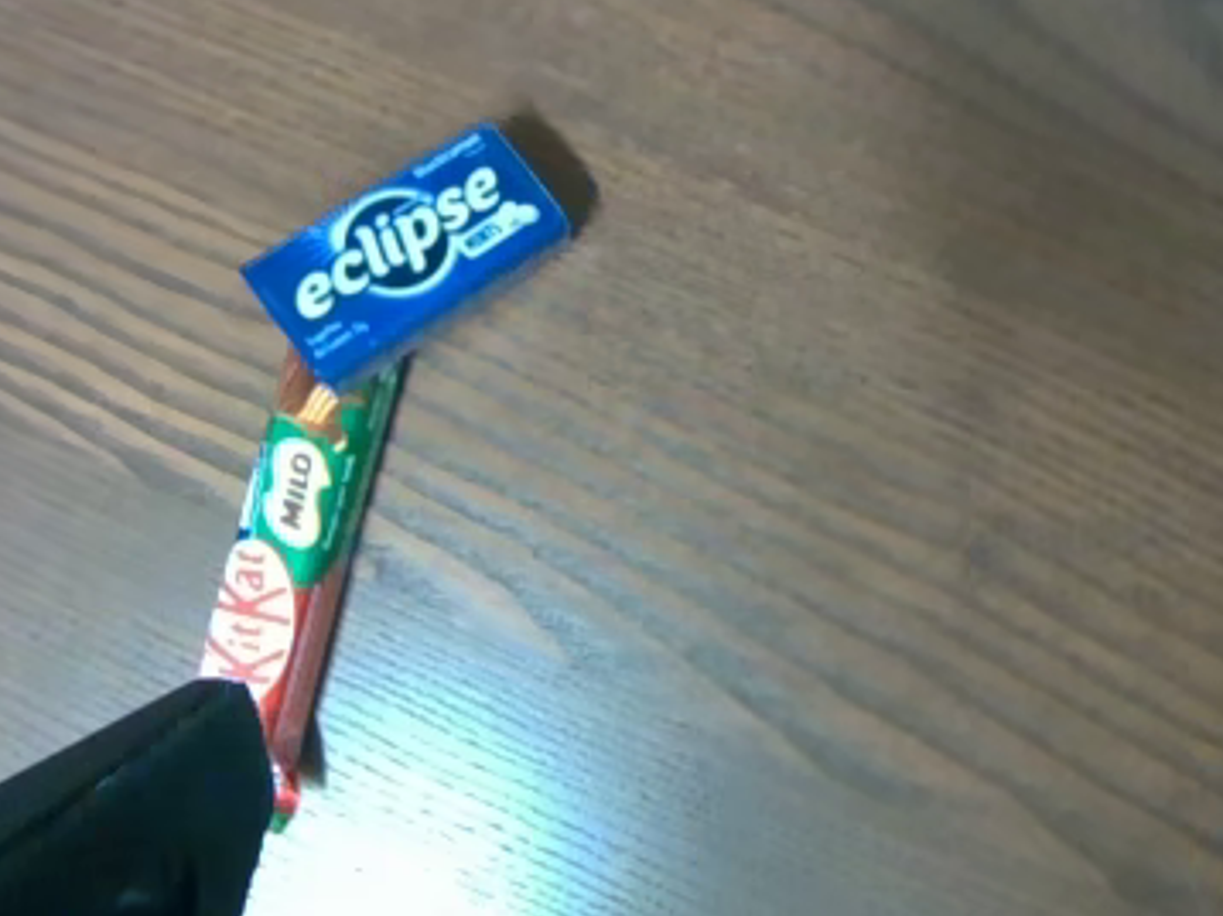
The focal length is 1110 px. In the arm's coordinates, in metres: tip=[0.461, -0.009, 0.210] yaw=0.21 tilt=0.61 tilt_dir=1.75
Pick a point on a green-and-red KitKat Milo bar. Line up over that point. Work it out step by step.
Green-and-red KitKat Milo bar: pixel (322, 439)
Going straight down, the gripper lands at: (739, 591)
Error right in the image ≈ -0.112 m
Error up in the image ≈ 0.039 m
Image right, in the arm's axes = (cos(yaw), sin(yaw)) = (cos(0.21), sin(0.21)) = (0.978, 0.208)
Image up, in the arm's axes = (-sin(yaw), cos(yaw)) = (-0.208, 0.978)
Move = error right × image right + error up × image up = -0.112 × (0.978, 0.208) + 0.039 × (-0.208, 0.978) = (-0.118, 0.015) m
New position = tip + move = (0.461, -0.009) + (-0.118, 0.015) = (0.343, 0.006) m
Length of the move = √((-0.118)² + 0.015²) = 0.119 m
Lined up before moving (within 0.02 m)? 0.119 ≥ 0.02, so no
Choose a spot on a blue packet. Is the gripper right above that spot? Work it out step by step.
Blue packet: pixel (445, 230)
Going straight down, the gripper lands at: (739, 591)
Error right in the image ≈ -0.079 m
Error up in the image ≈ 0.095 m
Image right, in the arm's axes = (cos(yaw), sin(yaw)) = (cos(0.21), sin(0.21)) = (0.978, 0.208)
Image up, in the arm's axes = (-sin(yaw), cos(yaw)) = (-0.208, 0.978)
Move = error right × image right + error up × image up = -0.079 × (0.978, 0.208) + 0.095 × (-0.208, 0.978) = (-0.097, 0.076) m
New position = tip + move = (0.461, -0.009) + (-0.097, 0.076) = (0.364, 0.067) m
Length of the move = √((-0.097)² + 0.076²) = 0.123 m
Lined up (within 0.02 m)? 0.123 ≥ 0.02, so no
